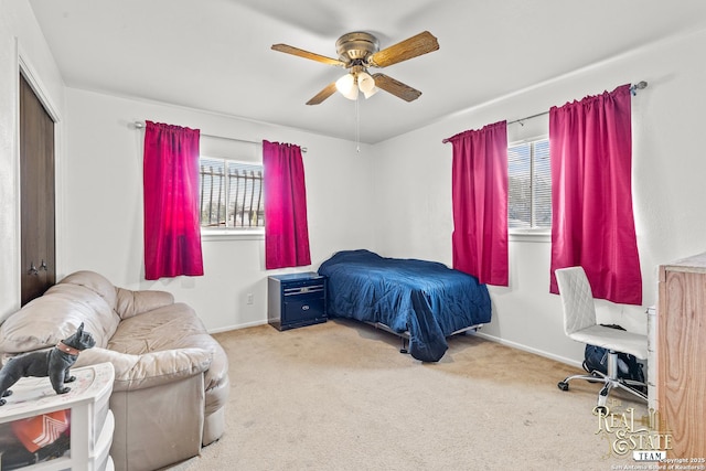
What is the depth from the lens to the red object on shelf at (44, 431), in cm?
110.4
